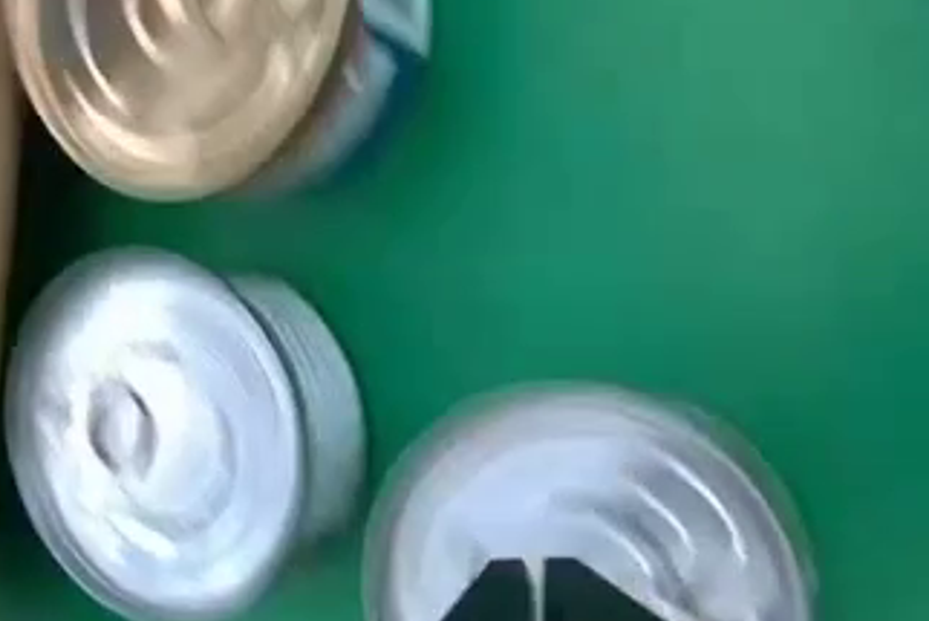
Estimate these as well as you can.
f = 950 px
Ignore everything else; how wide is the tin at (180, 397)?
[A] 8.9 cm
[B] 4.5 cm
A
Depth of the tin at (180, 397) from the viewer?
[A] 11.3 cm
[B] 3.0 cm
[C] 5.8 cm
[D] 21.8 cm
D
